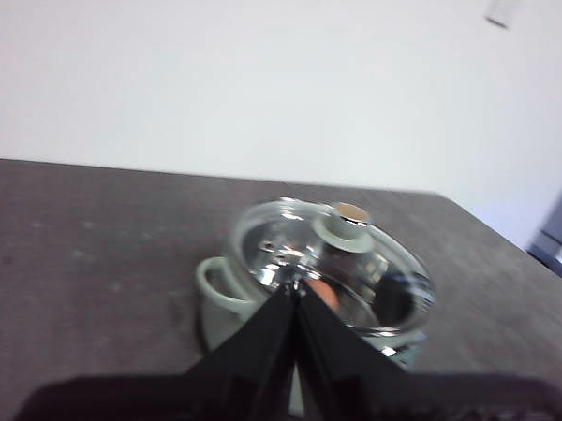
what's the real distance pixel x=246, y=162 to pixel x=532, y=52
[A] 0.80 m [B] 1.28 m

A

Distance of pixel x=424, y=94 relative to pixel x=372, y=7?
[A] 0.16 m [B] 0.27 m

B

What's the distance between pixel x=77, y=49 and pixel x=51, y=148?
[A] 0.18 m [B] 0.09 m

A

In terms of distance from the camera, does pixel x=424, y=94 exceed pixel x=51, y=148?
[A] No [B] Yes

B

